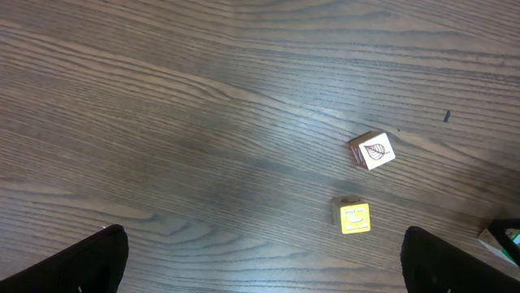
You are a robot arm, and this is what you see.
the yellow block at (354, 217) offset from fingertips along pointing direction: 14.0 centimeters
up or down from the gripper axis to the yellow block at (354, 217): down
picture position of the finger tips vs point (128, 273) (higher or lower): higher
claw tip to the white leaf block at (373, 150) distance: 20.9 centimeters
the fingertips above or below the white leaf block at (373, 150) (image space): below
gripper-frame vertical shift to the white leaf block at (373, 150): down: 4.9 centimeters
